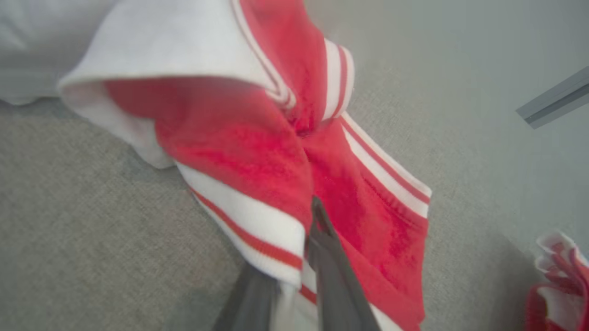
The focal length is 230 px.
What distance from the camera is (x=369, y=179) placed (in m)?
0.13

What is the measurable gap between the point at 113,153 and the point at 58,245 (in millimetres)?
46

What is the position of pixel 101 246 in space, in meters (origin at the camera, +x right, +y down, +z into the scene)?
(-0.083, 0.027, 0.096)

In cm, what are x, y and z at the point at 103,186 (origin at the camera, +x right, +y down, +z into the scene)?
(-8.8, 0.1, 10.3)

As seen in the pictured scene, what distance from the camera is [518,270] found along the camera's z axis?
0.466 ft

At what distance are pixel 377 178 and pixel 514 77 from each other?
1.869ft

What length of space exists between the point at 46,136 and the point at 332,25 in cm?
20.3

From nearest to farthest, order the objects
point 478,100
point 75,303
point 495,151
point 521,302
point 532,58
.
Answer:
1. point 75,303
2. point 521,302
3. point 495,151
4. point 478,100
5. point 532,58

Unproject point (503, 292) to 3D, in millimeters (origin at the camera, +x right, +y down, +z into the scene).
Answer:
(128, 66, 133)

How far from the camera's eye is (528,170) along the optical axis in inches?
7.47

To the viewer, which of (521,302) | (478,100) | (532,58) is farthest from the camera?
(532,58)

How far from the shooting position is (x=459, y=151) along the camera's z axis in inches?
6.60

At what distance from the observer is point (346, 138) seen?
0.440 ft

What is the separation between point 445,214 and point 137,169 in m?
0.17

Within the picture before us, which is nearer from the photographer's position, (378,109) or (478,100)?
(378,109)

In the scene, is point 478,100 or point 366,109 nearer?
point 366,109

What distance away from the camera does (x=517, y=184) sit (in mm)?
176

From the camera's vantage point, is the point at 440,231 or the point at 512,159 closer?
the point at 440,231

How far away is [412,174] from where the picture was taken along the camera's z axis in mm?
144

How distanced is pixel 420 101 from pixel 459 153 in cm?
5.0

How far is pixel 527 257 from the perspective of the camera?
14.9 cm

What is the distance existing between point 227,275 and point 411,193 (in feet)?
0.37

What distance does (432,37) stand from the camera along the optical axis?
242 millimetres
